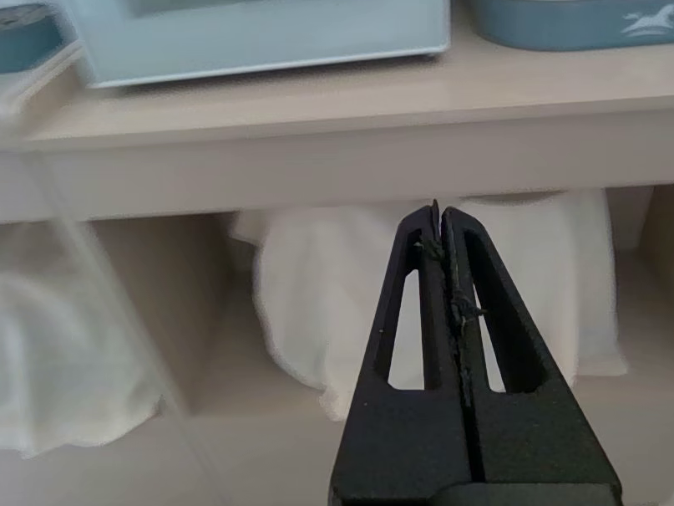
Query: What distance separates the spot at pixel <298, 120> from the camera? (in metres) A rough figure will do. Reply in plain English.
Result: The spot at pixel <298, 120> has a depth from the camera of 0.52 m.
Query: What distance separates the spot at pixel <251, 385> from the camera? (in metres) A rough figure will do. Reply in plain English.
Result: The spot at pixel <251, 385> has a depth from the camera of 0.89 m.
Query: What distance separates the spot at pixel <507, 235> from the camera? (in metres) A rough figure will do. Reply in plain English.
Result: The spot at pixel <507, 235> has a depth from the camera of 0.70 m.
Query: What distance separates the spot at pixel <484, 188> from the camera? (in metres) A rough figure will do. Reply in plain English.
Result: The spot at pixel <484, 188> has a depth from the camera of 0.56 m.
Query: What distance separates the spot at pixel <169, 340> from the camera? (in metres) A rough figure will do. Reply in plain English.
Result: The spot at pixel <169, 340> has a depth from the camera of 0.81 m.
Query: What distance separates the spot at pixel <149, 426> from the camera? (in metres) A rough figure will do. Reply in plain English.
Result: The spot at pixel <149, 426> has a depth from the camera of 0.88 m.
